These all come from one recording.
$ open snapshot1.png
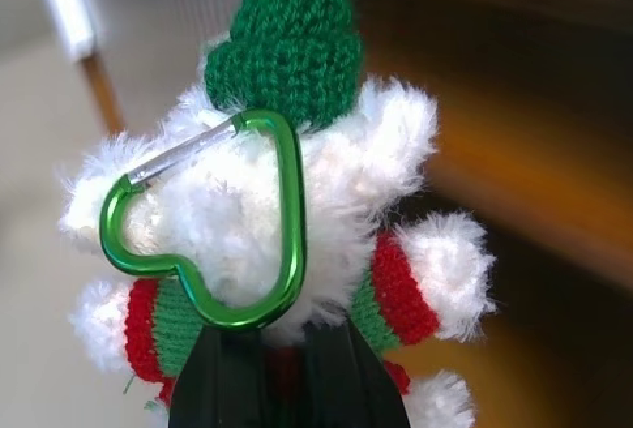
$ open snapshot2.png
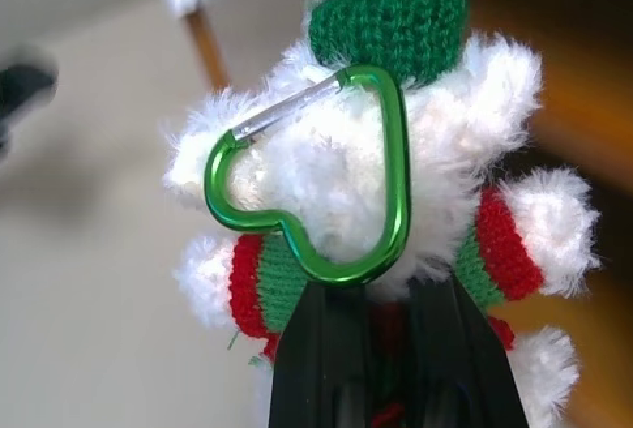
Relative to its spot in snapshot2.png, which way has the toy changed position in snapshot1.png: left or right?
Left.
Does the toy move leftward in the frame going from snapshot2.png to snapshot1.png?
Yes.
